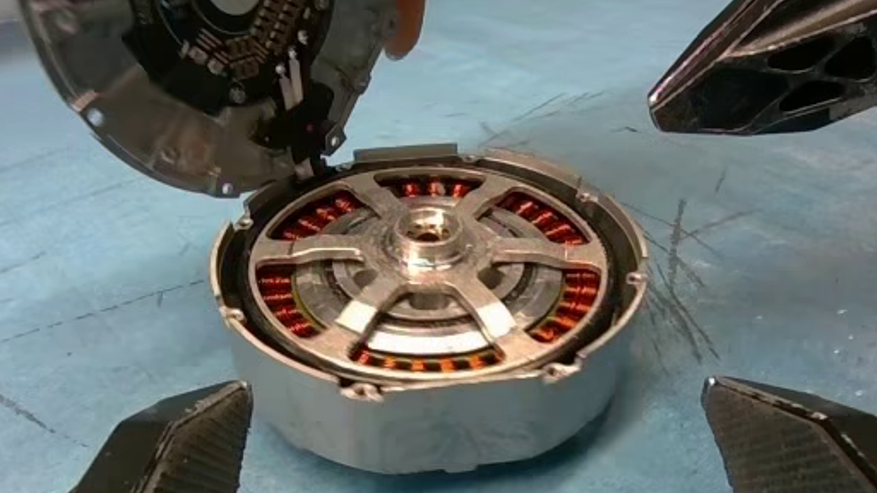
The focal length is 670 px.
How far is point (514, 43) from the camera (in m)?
0.388
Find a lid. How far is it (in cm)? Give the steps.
Position in the image: (214, 52)
Edge pixels: (43, 62), (374, 62)
Size in pixels = 374 - 43 = 331 px
Actual size ≈ 7.7 cm
Depth = focal length * actual size / size in pixels = 670 * 7.7 / 331 = 15.6 cm
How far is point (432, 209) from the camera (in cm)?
16.3
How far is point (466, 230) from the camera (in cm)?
15.8
